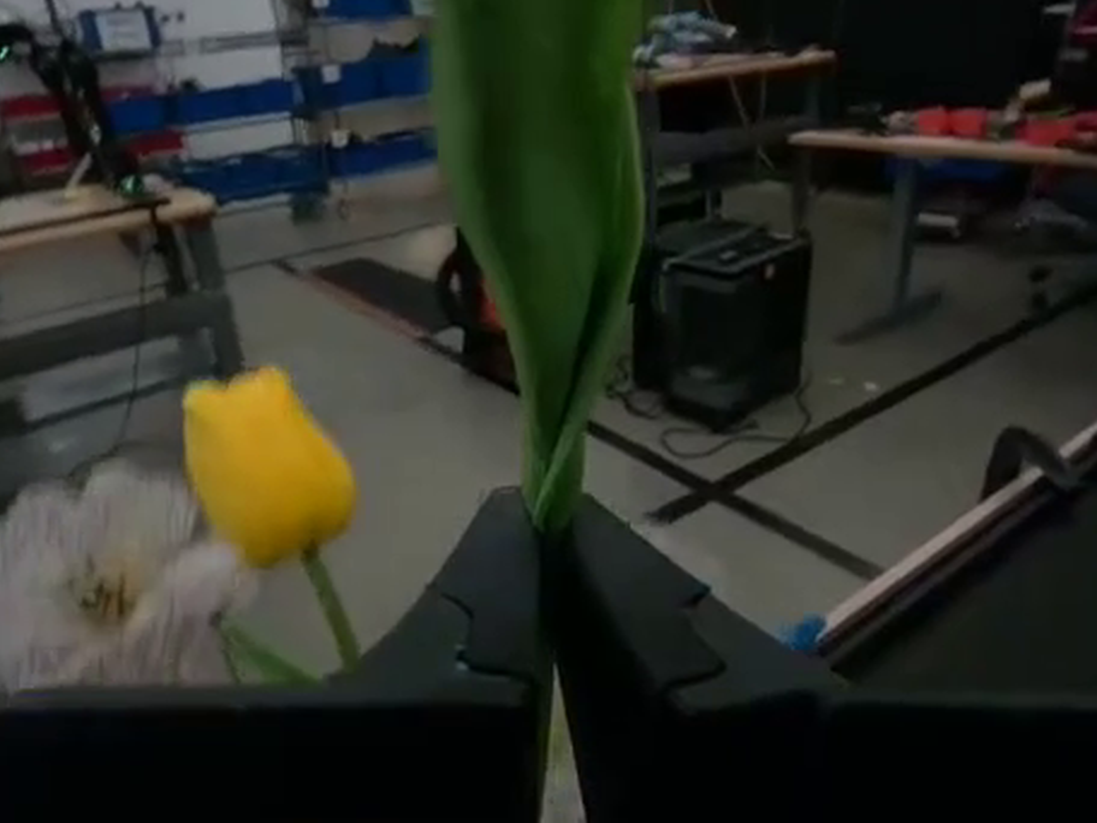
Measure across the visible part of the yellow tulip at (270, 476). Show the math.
Physical span ≈ 4.4 cm
Endpoints: (230, 382), (303, 552)
Apparent span = sqrt((303 - 230)^2 + (552 - 382)^2) = 185 px
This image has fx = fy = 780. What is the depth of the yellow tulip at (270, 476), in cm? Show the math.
Depth = focal length * physical span / apparent span = 780 * 4.4 / 185 = 18.6 cm
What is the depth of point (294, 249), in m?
4.876
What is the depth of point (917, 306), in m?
3.373
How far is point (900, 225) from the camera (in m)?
3.193
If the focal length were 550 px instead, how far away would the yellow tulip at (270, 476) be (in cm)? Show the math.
Depth = focal length * physical span / apparent span = 550 * 4.4 / 185 = 13.1 cm
